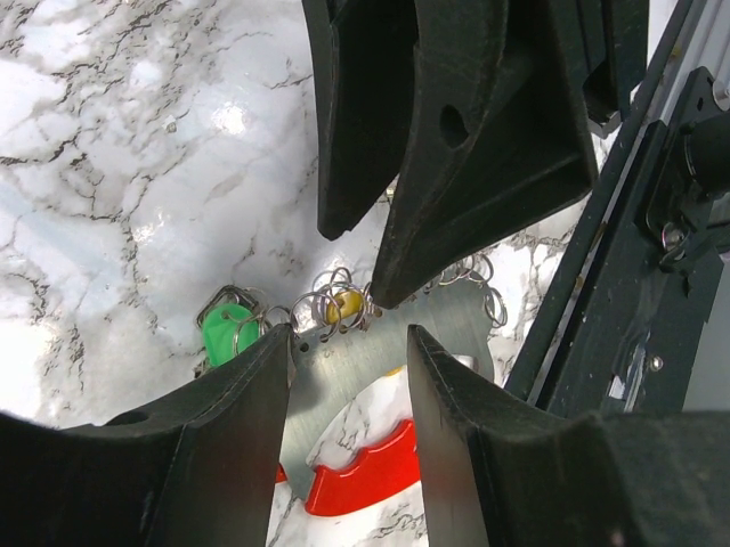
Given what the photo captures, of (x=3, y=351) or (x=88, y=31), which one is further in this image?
(x=88, y=31)

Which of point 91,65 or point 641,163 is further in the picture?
point 641,163

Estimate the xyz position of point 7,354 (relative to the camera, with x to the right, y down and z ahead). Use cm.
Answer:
(-12.3, 2.6, 15.0)

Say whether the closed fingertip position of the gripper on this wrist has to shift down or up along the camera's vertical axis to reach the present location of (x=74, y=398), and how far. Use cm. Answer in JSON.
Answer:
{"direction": "down", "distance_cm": 2.4}

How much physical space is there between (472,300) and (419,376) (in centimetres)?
14.8

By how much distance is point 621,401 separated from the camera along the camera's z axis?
302 mm

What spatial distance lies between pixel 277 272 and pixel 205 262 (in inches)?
1.21

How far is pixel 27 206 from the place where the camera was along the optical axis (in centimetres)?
15.8

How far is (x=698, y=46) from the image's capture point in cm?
42.2

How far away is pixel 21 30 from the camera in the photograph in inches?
6.43

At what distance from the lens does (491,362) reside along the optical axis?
25.1 centimetres

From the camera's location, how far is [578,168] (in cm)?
12.7

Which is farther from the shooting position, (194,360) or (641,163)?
(641,163)

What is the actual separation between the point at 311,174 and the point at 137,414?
154 millimetres

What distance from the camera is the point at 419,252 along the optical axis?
0.454 ft

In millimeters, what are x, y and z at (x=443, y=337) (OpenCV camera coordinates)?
(40, 31, 237)

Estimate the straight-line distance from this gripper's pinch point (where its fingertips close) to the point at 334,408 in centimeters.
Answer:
6.9

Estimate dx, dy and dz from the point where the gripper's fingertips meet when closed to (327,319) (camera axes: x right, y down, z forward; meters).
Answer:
(-0.012, 0.000, 0.057)

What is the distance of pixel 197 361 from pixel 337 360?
0.061 m

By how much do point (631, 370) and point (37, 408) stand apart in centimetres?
33.9

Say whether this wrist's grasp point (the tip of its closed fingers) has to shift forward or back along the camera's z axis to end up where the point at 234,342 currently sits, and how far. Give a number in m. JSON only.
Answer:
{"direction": "forward", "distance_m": 0.027}

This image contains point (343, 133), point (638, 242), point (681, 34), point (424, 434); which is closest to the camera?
point (424, 434)

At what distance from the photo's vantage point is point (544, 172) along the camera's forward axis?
0.123 meters

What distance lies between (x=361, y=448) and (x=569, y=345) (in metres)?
0.161

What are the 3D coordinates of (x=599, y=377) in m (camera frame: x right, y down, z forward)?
(0.155, 0.066, 0.296)

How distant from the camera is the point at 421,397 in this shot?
0.105 meters

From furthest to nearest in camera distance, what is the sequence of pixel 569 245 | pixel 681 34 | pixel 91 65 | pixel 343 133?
pixel 681 34 → pixel 569 245 → pixel 91 65 → pixel 343 133
